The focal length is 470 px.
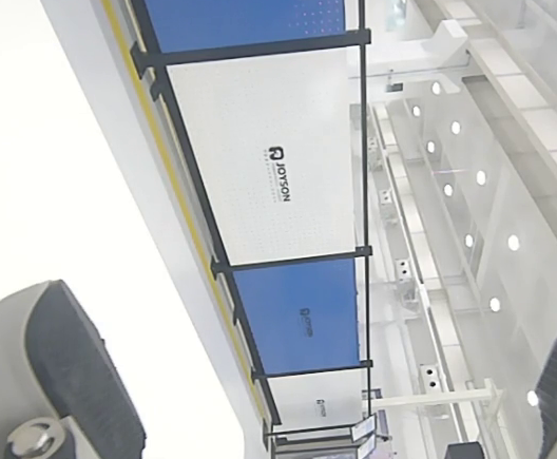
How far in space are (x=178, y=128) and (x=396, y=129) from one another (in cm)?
498.4

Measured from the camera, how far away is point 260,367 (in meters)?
2.832

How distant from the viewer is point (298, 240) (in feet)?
7.482

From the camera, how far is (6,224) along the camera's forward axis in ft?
1.051

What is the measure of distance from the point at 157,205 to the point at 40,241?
1.676m

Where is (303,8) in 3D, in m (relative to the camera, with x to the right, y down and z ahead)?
(0.102, -0.782, 1.747)

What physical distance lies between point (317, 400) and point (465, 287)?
3.185m

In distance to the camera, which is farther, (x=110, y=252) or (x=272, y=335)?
(x=272, y=335)

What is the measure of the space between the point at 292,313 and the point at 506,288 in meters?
3.336

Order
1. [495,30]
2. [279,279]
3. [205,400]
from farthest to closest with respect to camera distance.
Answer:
1. [495,30]
2. [279,279]
3. [205,400]

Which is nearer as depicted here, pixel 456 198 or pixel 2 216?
pixel 2 216

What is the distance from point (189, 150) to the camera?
6.794ft

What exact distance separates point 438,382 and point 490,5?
4.450m

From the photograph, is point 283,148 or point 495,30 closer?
point 283,148

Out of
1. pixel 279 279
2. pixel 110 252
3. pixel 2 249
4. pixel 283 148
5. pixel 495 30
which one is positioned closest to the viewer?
pixel 2 249

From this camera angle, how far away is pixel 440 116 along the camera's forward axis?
20.082 feet

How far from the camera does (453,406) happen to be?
4542 mm

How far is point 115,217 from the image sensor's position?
480mm

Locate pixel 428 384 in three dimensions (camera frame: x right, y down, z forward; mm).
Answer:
(1587, 1638, 4649)

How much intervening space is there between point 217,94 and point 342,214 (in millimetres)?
762

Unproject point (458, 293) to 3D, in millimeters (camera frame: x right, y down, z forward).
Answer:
(2184, 799, 5403)

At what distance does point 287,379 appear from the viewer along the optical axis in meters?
2.906

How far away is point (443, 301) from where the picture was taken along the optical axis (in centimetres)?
536.0
